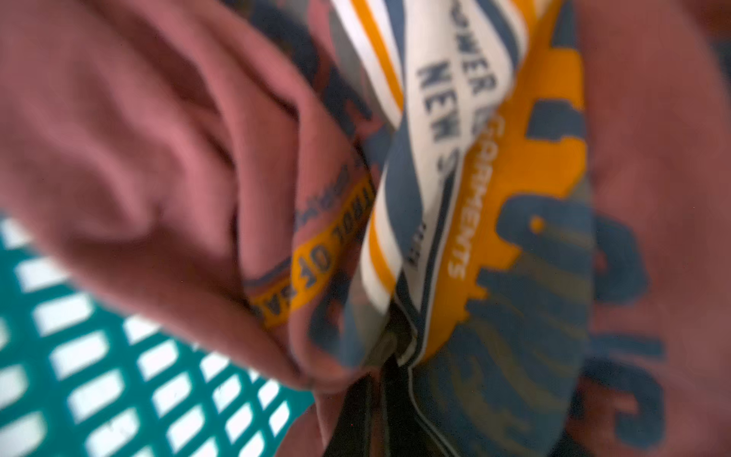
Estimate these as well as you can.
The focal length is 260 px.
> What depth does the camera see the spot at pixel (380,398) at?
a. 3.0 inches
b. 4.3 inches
a. 3.0 inches
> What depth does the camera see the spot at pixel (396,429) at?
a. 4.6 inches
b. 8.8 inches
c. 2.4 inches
c. 2.4 inches
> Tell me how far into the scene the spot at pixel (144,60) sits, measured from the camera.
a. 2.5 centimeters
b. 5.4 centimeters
b. 5.4 centimeters
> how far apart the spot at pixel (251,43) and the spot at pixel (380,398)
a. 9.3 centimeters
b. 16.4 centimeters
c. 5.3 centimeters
a. 9.3 centimeters
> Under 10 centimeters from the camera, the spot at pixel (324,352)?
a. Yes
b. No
a. Yes
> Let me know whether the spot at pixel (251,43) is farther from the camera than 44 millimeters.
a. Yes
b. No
a. Yes
